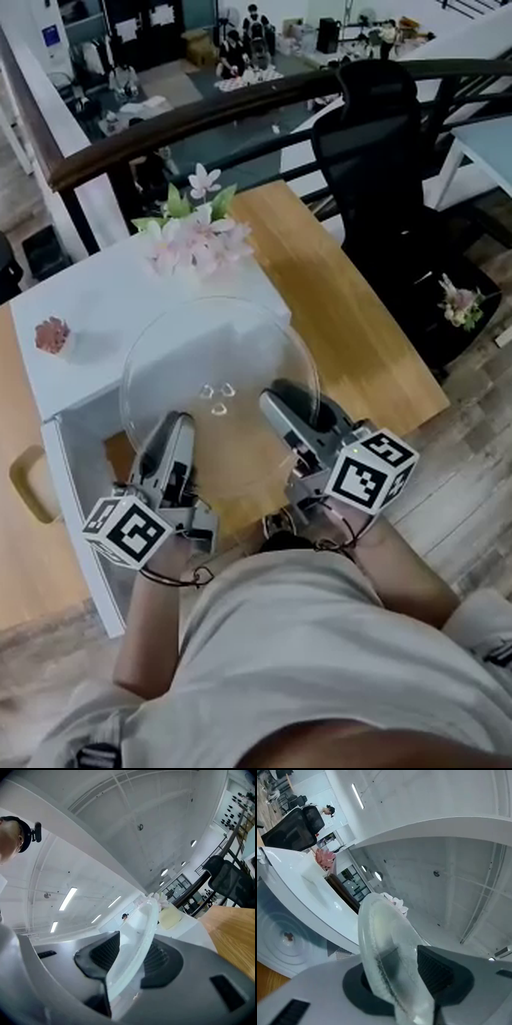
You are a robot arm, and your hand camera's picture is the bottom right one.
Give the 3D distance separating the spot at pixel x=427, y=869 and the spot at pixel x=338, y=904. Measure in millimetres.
About 2701 mm
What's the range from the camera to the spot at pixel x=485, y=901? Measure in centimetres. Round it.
About 138 cm
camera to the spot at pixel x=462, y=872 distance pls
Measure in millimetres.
About 1579 mm
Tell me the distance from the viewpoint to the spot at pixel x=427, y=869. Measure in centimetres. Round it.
About 247 cm
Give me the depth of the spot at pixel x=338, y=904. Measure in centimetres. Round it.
About 32 cm
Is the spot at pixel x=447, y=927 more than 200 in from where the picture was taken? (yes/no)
No
